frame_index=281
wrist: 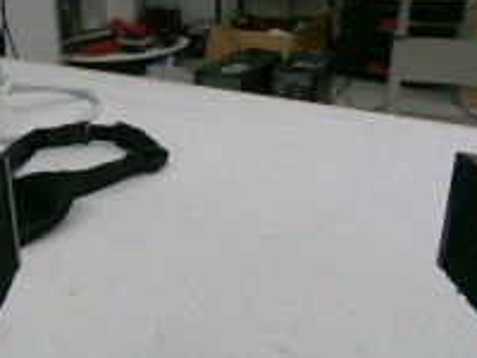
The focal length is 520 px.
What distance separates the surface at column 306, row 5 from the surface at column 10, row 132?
Roughly 3.04 m.
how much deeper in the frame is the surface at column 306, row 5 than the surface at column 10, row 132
2.81 m.
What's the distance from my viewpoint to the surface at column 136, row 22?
Approximately 3.07 m.
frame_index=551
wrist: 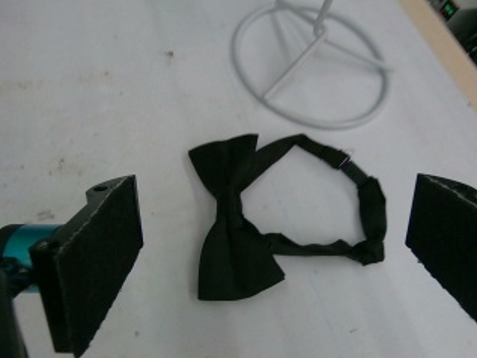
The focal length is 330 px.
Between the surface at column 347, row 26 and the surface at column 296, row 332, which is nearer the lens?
Looks like the surface at column 296, row 332.
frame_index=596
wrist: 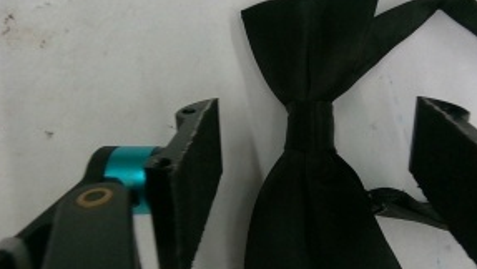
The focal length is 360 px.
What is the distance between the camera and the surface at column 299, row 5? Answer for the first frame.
Somewhere near 3.20 m.
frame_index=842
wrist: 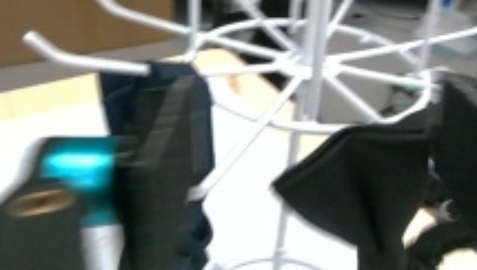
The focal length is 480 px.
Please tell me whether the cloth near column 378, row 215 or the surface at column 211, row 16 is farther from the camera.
the surface at column 211, row 16
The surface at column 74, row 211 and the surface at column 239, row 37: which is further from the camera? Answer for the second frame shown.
That would be the surface at column 239, row 37.
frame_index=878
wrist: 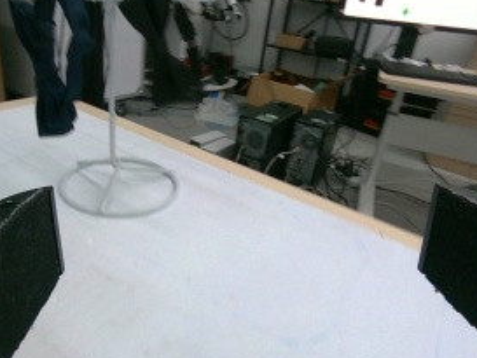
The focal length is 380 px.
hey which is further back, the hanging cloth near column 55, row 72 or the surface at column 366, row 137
My answer is the surface at column 366, row 137.
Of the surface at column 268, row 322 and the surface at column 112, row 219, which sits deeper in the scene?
The surface at column 112, row 219 is further away.
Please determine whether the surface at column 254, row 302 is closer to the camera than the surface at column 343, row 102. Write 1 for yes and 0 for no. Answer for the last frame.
1
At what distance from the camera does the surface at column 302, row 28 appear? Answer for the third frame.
Depth: 0.12 m.
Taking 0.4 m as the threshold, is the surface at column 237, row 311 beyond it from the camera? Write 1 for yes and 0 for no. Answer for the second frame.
0
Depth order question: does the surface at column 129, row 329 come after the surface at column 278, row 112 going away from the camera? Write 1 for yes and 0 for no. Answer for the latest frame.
0
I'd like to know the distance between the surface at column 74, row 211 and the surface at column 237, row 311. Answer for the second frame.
The distance is about 0.11 m.
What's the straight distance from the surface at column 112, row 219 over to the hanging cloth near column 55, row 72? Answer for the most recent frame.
Approximately 0.15 m.
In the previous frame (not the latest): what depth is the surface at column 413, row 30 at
I'd estimate 2.46 m.
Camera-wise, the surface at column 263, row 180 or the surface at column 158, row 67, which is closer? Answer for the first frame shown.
The surface at column 263, row 180 is closer.
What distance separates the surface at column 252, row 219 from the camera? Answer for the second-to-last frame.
I'd estimate 0.41 m.
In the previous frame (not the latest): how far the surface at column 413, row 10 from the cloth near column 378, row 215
Estimated: 2.82 m.
